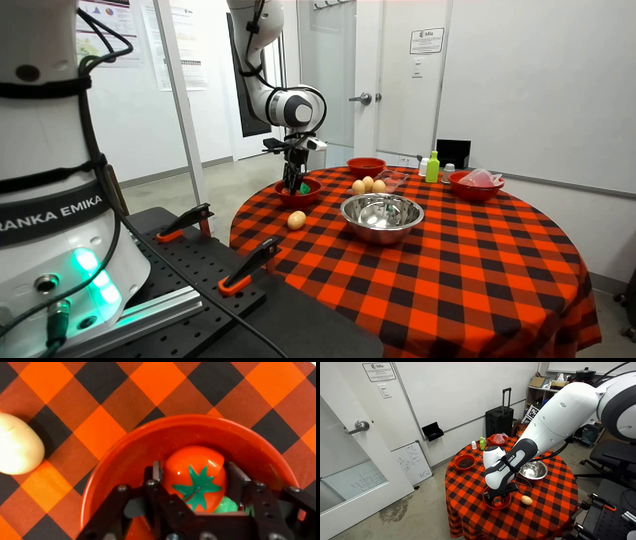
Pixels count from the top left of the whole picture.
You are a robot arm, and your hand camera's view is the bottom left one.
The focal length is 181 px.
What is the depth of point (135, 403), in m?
0.179
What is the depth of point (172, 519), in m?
0.086
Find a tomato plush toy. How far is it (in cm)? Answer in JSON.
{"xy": [195, 479], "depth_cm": 14.2}
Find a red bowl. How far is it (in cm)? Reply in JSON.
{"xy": [138, 456], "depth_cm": 15.0}
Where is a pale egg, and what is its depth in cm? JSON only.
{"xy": [20, 446], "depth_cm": 15.4}
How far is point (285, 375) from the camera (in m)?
0.171
